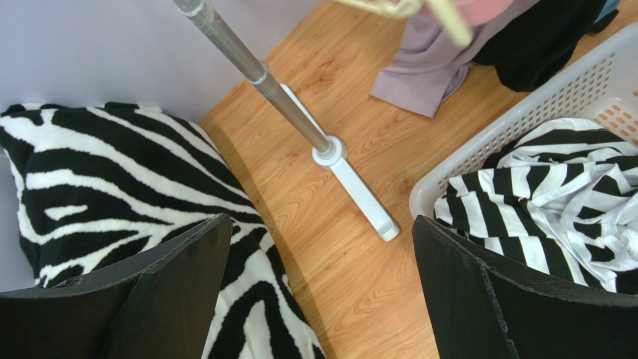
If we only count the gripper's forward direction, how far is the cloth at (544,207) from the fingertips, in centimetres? 12.9 centimetres
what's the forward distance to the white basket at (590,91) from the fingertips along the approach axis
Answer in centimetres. 26.8 centimetres
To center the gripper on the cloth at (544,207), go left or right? right
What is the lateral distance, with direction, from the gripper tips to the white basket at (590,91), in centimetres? right by 33.4 centimetres
